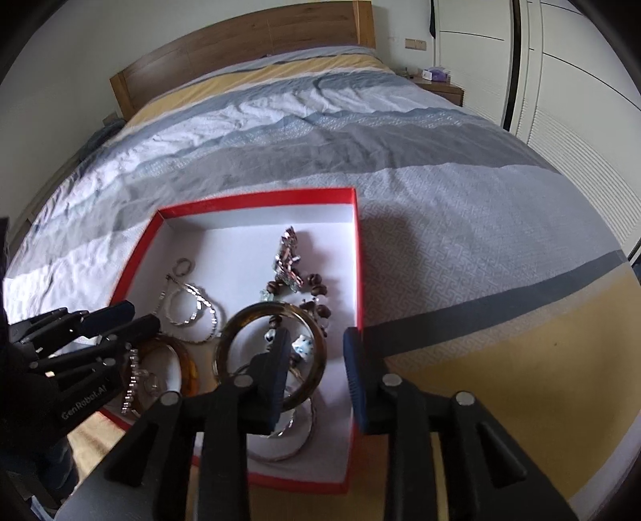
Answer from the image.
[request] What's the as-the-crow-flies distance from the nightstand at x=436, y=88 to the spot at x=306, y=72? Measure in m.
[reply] 0.821 m
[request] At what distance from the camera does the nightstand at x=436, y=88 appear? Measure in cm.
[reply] 106.1 cm
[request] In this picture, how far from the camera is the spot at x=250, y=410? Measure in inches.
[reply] 2.7 in
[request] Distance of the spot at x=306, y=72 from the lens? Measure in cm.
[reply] 87.3 cm
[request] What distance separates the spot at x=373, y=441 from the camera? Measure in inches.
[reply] 4.5 in
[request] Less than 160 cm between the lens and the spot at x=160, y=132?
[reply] yes
